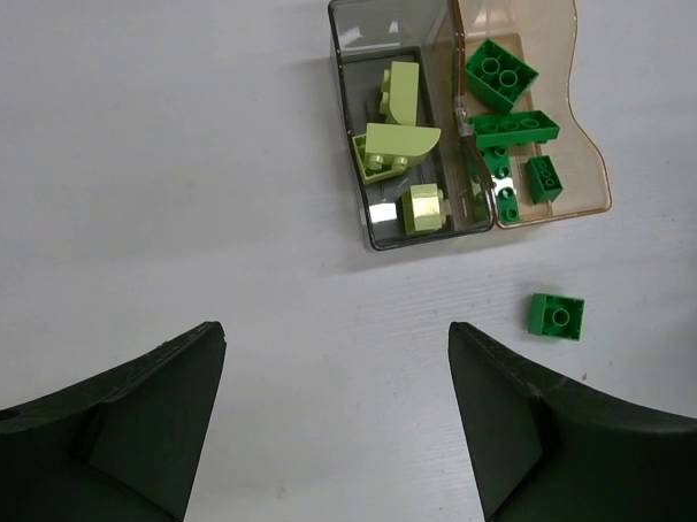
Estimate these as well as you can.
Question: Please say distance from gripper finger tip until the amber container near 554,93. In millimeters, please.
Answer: About 312 mm straight-line.

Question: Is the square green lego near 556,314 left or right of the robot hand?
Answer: I'm going with right.

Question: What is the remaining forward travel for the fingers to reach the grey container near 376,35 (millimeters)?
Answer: Still 254 mm.

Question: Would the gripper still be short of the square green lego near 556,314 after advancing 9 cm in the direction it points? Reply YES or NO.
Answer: YES

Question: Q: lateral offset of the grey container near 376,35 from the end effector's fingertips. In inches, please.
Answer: Probably 1 in right.

